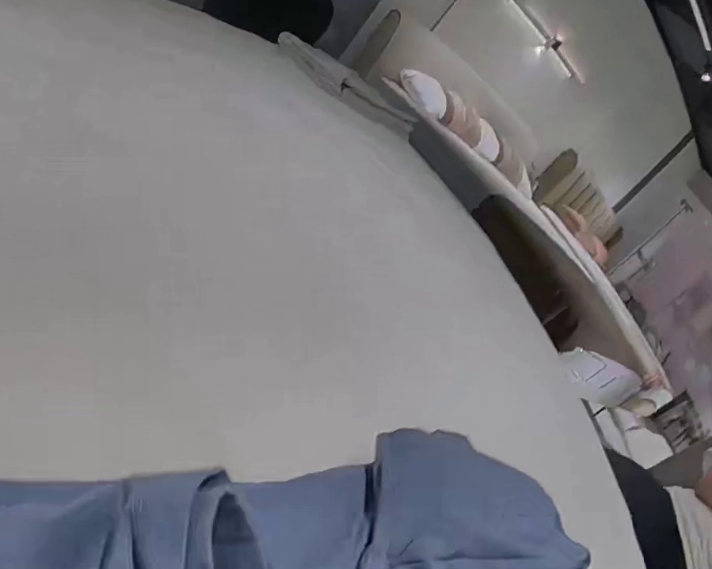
Determine the distance from the point at (90, 427) to the point at (414, 114).
Options: 4.53 meters | 2.65 meters
Answer: 2.65 meters
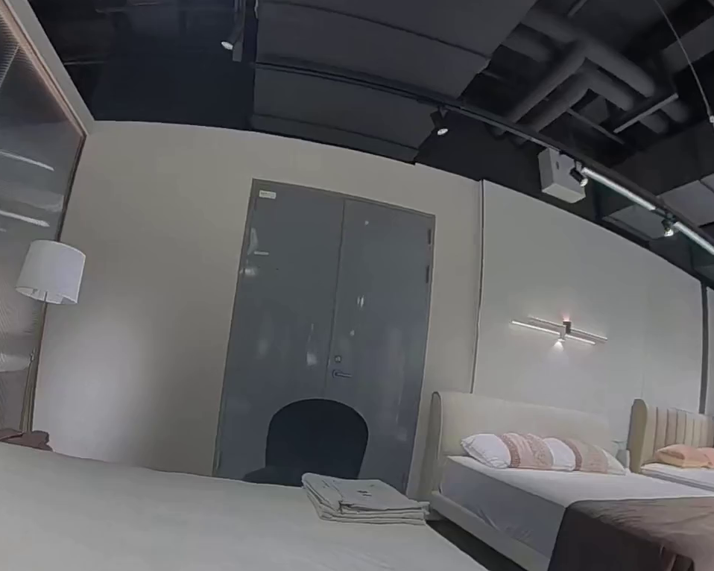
Determine the distance from the point at (393, 62) to the point at (153, 176).
Options: 1.30 meters | 2.70 meters | 0.90 meters | 1.87 meters
Answer: 1.87 meters
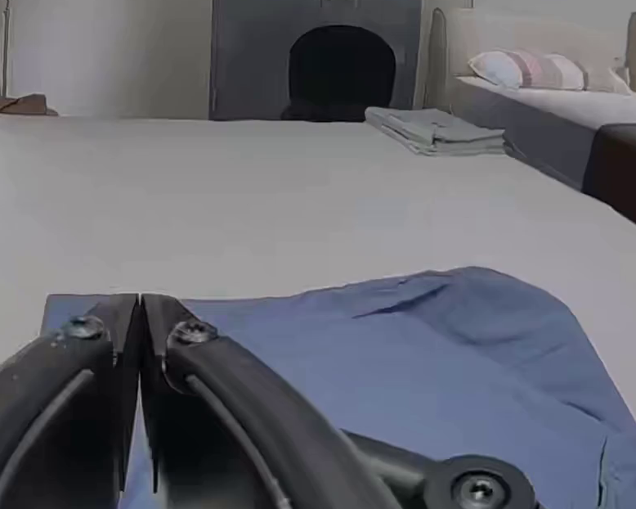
Determine the distance from the point at (300, 126) to the point at (265, 157).
Options: 0.71 meters | 0.33 meters | 0.15 meters | 1.56 meters
Answer: 0.33 meters
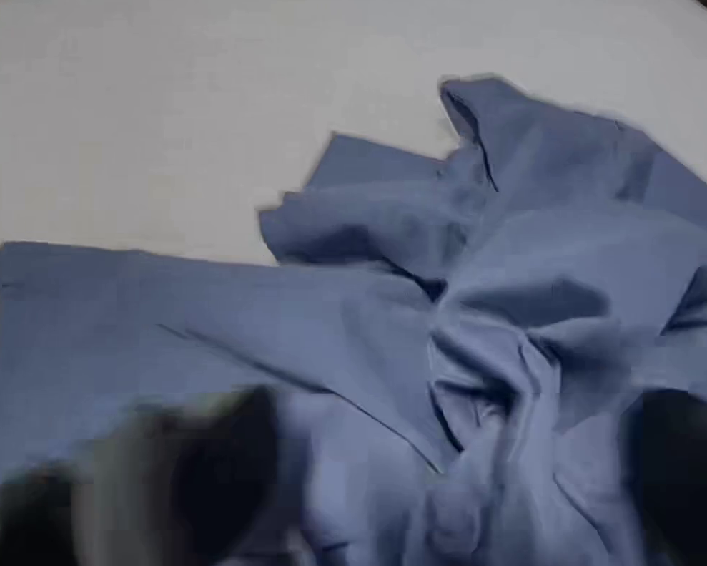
Determine the distance from the point at (338, 330) to the point at (427, 465).
Options: 0.04 meters | 0.06 meters
Answer: 0.06 meters
